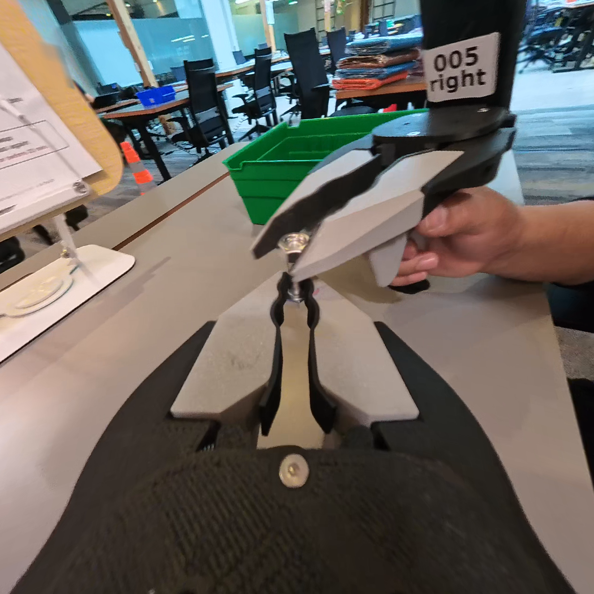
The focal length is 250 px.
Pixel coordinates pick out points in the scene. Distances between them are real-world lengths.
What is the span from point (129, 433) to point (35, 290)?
44.9 centimetres

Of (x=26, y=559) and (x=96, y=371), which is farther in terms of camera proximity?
(x=96, y=371)

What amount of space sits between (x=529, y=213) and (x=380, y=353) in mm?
207

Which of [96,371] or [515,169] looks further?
[515,169]

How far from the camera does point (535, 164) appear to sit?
2001 millimetres

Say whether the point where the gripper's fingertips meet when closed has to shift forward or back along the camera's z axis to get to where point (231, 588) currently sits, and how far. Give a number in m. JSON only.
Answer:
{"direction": "back", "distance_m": 0.116}

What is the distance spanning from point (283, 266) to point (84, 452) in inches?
10.19

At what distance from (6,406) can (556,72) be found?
22.262ft

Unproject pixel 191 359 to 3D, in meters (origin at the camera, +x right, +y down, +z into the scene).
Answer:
(-0.034, 0.020, 0.079)

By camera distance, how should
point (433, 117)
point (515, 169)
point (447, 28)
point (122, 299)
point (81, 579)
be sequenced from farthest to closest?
point (515, 169) > point (122, 299) > point (433, 117) > point (447, 28) > point (81, 579)

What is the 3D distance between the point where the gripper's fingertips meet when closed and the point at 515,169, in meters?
0.49

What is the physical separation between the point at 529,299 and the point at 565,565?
193 millimetres

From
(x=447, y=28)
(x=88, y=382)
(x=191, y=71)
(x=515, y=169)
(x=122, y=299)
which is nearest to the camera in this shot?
(x=447, y=28)

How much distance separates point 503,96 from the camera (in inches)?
5.67

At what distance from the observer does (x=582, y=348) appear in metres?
0.94

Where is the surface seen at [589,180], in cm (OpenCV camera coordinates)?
(201.7, -80.0, 171.7)

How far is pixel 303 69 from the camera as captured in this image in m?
1.83

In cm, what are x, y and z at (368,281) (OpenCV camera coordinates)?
(8.2, -1.8, 28.7)

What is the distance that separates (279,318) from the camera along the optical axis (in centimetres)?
11.1

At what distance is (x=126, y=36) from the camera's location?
4194mm

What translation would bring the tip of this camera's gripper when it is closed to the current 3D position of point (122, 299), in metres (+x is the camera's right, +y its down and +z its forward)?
(-0.231, 0.018, 0.179)

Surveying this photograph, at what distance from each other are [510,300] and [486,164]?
0.19 metres

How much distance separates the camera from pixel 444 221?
0.448 feet

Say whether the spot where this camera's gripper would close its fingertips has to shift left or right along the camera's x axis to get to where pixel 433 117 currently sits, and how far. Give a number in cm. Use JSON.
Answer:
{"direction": "right", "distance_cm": 8.6}

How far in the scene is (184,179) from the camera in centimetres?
64.9

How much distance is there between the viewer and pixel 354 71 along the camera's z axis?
4.562 ft

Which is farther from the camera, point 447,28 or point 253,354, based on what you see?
point 447,28
